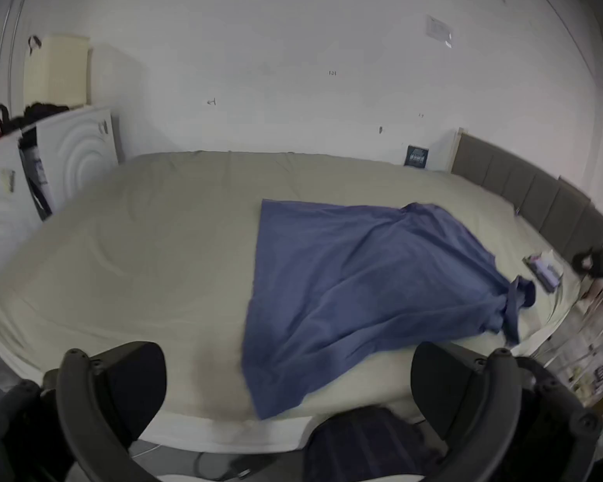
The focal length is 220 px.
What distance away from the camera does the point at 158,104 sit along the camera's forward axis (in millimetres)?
875

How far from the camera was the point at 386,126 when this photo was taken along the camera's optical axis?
1002 millimetres

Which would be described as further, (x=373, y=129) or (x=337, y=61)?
(x=373, y=129)

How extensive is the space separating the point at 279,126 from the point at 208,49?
55.0 cm

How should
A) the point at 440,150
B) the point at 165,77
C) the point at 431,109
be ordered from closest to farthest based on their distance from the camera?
the point at 165,77
the point at 431,109
the point at 440,150

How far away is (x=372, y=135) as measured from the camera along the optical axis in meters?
1.030

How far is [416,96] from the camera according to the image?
0.896 metres

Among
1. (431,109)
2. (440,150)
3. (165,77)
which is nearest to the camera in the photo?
(165,77)

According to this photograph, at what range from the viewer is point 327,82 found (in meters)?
0.862

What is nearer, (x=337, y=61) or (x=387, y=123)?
(x=337, y=61)

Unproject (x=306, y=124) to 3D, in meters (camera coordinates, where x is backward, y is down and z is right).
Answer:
(-0.988, -0.569, 0.031)

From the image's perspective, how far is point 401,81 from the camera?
2.796 ft

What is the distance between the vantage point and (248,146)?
1049 mm

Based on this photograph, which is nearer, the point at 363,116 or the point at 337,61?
the point at 337,61

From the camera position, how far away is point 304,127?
0.996 m

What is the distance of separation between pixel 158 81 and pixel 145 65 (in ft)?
0.494

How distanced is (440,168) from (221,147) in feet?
4.247

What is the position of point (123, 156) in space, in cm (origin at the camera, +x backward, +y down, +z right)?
(-104.1, -54.1, -113.4)

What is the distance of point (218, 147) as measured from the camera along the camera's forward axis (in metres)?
1.047

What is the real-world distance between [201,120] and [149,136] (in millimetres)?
368

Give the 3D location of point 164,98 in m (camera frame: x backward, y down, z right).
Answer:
(-0.859, -0.759, -0.715)

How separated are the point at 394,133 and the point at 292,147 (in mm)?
554

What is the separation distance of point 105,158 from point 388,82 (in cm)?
151.8
